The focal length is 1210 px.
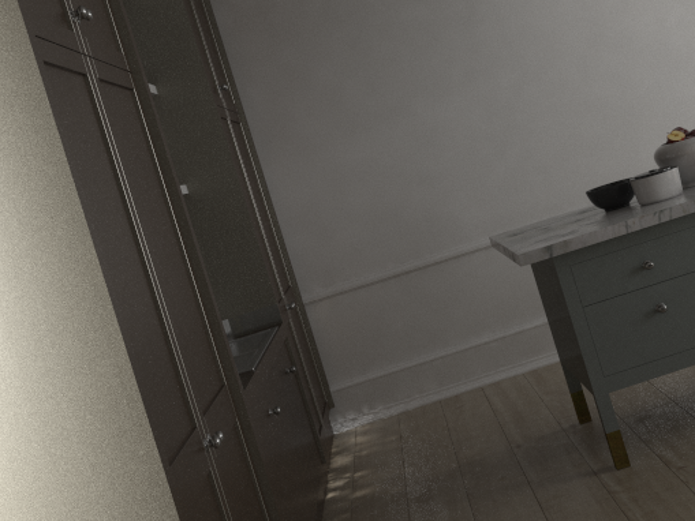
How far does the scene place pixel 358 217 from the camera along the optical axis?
5469mm

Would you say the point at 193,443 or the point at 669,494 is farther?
the point at 669,494

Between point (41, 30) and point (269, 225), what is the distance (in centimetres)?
316

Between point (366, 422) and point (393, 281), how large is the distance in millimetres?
634

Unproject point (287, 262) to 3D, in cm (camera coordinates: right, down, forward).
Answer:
(-26, 1, 544)

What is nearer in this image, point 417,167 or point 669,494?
point 669,494

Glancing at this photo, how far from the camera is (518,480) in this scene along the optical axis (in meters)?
3.89

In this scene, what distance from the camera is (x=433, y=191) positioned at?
17.9 ft

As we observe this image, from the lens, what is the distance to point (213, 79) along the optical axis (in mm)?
4867

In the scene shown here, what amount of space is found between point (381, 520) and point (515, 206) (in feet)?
6.35

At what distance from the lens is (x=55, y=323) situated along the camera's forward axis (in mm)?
2049

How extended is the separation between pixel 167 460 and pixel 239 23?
141 inches

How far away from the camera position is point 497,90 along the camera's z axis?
5.41 m

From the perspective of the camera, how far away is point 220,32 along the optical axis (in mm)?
5415

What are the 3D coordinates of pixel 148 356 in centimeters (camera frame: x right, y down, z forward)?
(-37, 18, 233)

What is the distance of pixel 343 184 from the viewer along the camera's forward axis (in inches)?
215

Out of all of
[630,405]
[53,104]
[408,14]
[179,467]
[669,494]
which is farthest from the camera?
[408,14]

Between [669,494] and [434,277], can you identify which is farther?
[434,277]

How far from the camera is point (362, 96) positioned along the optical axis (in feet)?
17.8

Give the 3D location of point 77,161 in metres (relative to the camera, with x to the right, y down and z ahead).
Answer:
(-0.48, -0.18, 2.23)

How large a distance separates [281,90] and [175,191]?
247 centimetres

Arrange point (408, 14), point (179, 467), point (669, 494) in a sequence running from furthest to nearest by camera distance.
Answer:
point (408, 14)
point (669, 494)
point (179, 467)

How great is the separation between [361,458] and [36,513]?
288 cm
